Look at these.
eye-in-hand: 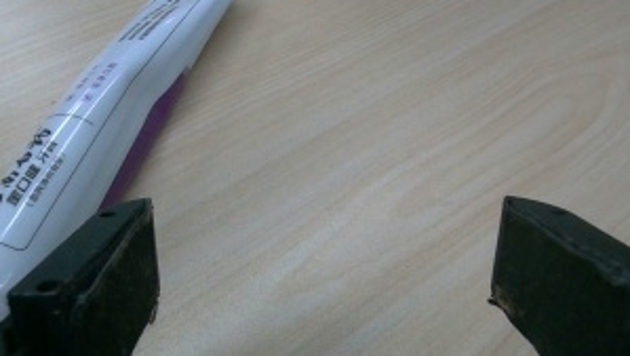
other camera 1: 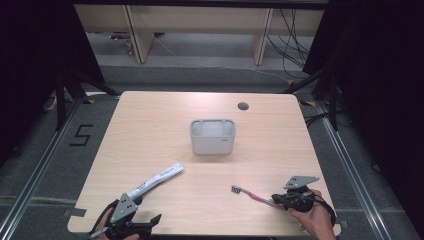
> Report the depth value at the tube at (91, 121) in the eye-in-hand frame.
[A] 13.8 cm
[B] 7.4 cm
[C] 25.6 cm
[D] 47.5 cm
[A] 13.8 cm
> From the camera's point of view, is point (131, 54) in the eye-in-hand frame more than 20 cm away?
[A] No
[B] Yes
[A] No
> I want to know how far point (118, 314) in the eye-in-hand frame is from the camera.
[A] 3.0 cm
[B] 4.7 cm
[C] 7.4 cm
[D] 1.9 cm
[C] 7.4 cm
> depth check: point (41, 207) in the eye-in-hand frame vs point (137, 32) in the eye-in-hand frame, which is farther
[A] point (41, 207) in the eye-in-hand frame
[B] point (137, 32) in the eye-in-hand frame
[B] point (137, 32) in the eye-in-hand frame
